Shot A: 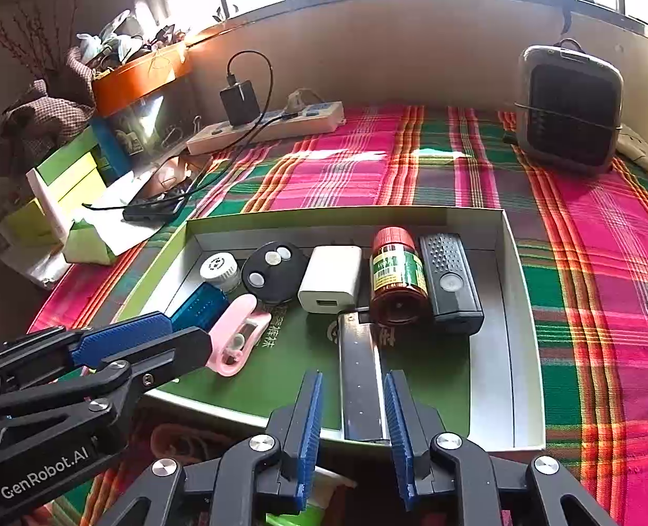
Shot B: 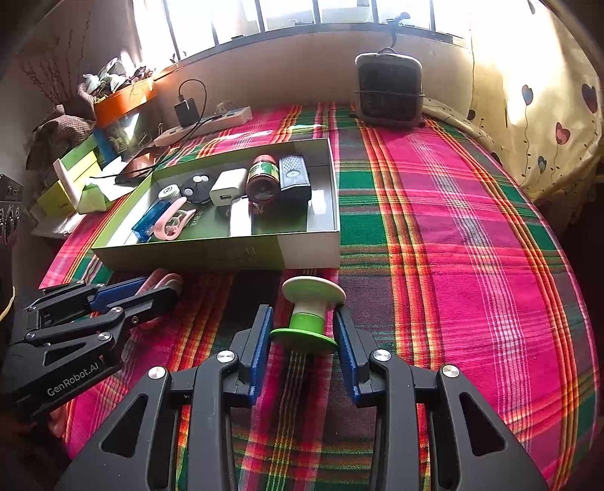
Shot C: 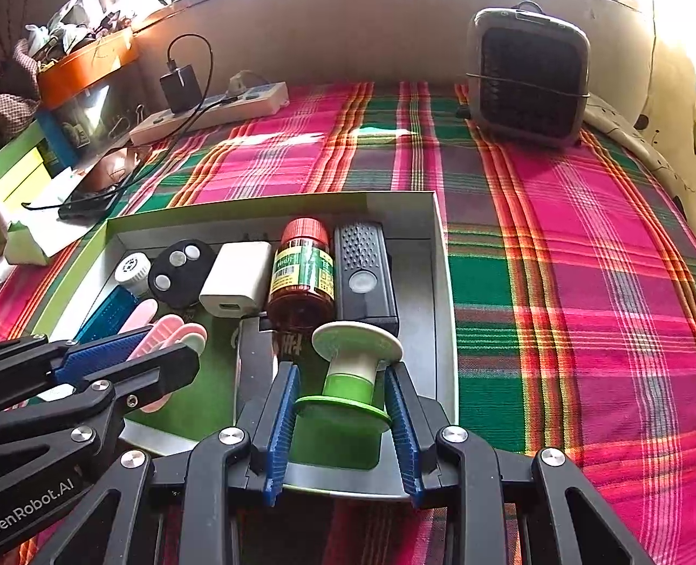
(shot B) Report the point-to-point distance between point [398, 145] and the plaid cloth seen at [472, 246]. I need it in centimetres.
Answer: 19.3
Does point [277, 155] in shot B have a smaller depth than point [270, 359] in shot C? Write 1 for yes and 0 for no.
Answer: 0
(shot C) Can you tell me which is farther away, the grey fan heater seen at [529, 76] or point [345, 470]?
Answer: grey fan heater seen at [529, 76]
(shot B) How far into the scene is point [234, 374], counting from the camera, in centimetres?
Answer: 7.2
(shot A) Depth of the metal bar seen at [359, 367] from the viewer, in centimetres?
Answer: 15.1
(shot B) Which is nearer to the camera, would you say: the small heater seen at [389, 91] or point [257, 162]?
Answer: point [257, 162]
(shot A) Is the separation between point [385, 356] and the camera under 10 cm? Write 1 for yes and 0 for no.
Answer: 0
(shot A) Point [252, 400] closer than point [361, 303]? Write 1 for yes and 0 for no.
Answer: 1
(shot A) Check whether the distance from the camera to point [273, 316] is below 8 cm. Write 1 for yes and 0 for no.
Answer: 0
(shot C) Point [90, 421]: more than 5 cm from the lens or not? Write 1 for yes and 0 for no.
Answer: 1
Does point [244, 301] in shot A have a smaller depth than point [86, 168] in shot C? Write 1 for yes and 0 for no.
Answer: 1
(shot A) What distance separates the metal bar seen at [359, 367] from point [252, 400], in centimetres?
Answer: 6.1
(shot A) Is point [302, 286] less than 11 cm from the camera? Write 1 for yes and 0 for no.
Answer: 0
